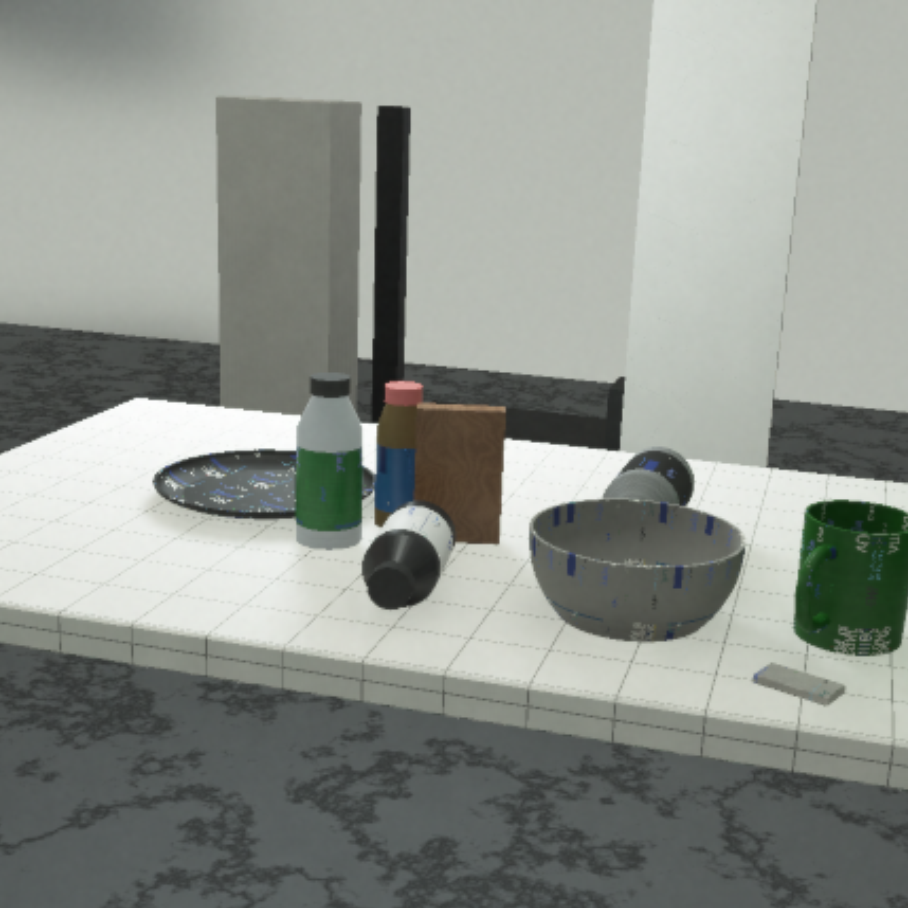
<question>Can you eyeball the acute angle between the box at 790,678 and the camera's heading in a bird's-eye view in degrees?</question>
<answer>Approximately 52 degrees</answer>
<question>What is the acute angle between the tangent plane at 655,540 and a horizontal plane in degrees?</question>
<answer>Approximately 73 degrees</answer>
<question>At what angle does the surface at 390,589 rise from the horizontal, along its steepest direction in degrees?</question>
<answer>Approximately 90 degrees</answer>
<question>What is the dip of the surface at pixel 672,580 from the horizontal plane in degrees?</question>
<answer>Approximately 86 degrees</answer>
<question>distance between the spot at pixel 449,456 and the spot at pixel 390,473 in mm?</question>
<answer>Approximately 58 mm</answer>
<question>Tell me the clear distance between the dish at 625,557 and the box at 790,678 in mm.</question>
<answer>Approximately 56 mm</answer>
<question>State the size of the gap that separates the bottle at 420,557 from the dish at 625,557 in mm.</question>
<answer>Approximately 61 mm</answer>
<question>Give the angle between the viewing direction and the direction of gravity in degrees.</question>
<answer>Approximately 75 degrees</answer>
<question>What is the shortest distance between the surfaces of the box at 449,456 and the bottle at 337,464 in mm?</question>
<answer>Approximately 40 mm</answer>
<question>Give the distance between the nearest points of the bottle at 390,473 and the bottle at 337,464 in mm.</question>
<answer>Approximately 25 mm</answer>
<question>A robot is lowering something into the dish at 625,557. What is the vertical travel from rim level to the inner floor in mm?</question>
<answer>Approximately 58 mm</answer>
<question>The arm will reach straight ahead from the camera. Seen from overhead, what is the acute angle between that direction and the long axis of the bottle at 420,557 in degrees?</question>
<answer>Approximately 9 degrees</answer>
